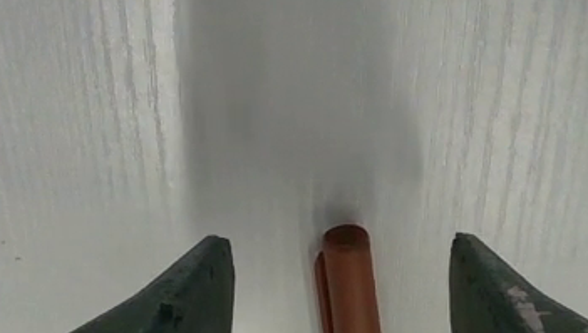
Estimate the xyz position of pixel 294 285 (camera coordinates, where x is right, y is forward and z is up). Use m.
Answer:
(0.000, 0.176, -0.029)

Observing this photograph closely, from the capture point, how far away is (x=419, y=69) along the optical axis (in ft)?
0.50

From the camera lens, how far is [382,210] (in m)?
0.17

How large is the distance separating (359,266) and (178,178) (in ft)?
0.15

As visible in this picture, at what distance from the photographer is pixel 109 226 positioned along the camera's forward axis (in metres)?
0.17

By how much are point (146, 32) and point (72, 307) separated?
0.237 ft

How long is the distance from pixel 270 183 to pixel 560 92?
0.221 feet

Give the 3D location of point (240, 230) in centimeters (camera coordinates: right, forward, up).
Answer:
(-1.2, 17.0, -1.5)

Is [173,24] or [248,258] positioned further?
[248,258]

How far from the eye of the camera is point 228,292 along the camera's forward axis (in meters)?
0.13

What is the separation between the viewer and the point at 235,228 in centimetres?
17.0

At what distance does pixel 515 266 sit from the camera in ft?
0.57

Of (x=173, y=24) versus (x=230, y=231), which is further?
(x=230, y=231)

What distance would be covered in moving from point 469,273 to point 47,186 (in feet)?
0.32

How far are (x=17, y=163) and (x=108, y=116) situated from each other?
0.94 inches

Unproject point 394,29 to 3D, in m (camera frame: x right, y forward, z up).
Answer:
(0.021, 0.150, 0.029)

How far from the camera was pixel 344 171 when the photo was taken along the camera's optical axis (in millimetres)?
163

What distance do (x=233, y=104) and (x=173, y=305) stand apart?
0.204ft

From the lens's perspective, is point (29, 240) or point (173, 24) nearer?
point (173, 24)

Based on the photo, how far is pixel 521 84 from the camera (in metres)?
0.15

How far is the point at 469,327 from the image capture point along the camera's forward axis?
11.6 cm
